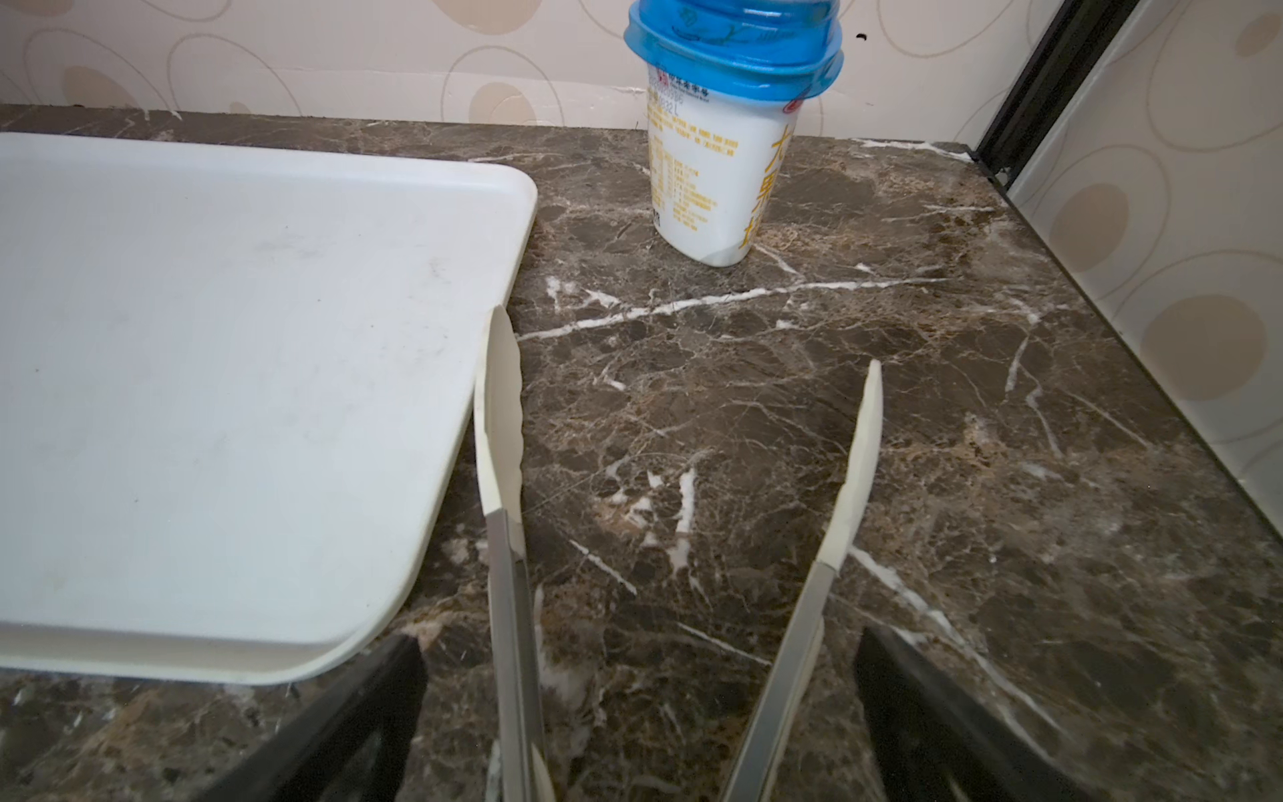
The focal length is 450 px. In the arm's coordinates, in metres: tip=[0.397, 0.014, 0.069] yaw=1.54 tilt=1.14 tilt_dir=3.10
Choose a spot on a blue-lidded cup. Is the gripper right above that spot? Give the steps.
Blue-lidded cup: pixel (742, 59)
Going straight down, the gripper lands at: (633, 694)
Gap right in the picture ≈ 0.039 m
Gap up in the picture ≈ 0.184 m
Picture right, in the arm's axes = (cos(yaw), sin(yaw)) = (cos(1.54), sin(1.54)) = (0.031, 1.000)
Picture up, in the arm's axes = (-sin(yaw), cos(yaw)) = (-1.000, 0.031)
Move = gap right × picture right + gap up × picture up = 0.039 × (0.031, 1.000) + 0.184 × (-1.000, 0.031) = (-0.183, 0.045) m
Target = tip + move = (0.397, 0.014) + (-0.183, 0.045) = (0.214, 0.059) m
Distance to move = √((-0.183)² + 0.045²) = 0.188 m
Lined up (within 0.02 m)? 0.188 ≥ 0.02, so no
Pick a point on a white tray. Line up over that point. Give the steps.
White tray: pixel (247, 302)
Going straight down, the gripper lands at: (633, 694)
Gap right in the picture ≈ -0.196 m
Gap up in the picture ≈ 0.158 m
Picture right, in the arm's axes = (cos(yaw), sin(yaw)) = (cos(1.54), sin(1.54)) = (0.031, 1.000)
Picture up, in the arm's axes = (-sin(yaw), cos(yaw)) = (-1.000, 0.031)
Move = gap right × picture right + gap up × picture up = -0.196 × (0.031, 1.000) + 0.158 × (-1.000, 0.031) = (-0.164, -0.191) m
Target = tip + move = (0.397, 0.014) + (-0.164, -0.191) = (0.233, -0.177) m
Distance to move = √((-0.164)² + (-0.191)²) = 0.252 m
Lined up already (within 0.02 m)? 0.252 ≥ 0.02, so no
